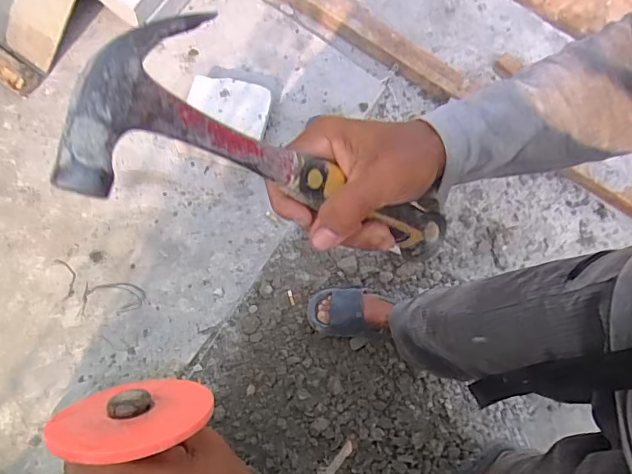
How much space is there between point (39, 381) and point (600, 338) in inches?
44.08

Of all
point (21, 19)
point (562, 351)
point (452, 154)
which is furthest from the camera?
point (21, 19)

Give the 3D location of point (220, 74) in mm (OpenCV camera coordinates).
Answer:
(-274, -459, 1335)

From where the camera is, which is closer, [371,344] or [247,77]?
[371,344]

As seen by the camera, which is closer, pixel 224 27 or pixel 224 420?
pixel 224 420

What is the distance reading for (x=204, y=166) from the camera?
48.85 inches

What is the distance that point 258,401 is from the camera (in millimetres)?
1115

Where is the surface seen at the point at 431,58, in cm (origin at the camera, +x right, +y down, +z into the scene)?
(32.4, -50.9, 141.2)

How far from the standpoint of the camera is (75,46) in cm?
135.1

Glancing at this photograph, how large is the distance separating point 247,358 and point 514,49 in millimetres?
1205

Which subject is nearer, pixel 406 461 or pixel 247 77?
pixel 406 461

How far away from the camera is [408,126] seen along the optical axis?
0.323m

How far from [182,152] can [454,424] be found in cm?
97.4

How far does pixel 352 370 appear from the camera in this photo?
1.159 meters

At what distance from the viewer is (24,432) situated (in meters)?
1.024

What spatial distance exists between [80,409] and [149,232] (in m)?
1.001

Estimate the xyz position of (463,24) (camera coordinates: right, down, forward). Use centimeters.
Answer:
(43.9, -64.0, 150.5)

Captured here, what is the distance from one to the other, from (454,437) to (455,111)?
1.031 meters

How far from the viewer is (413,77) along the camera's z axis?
139.8 centimetres

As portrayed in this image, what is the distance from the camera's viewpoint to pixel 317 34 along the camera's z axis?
1.378 m

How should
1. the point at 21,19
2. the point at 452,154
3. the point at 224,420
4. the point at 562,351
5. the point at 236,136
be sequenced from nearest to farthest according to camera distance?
1. the point at 236,136
2. the point at 452,154
3. the point at 562,351
4. the point at 224,420
5. the point at 21,19

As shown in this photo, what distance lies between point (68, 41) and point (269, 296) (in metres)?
0.986

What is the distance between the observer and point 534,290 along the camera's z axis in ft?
1.923
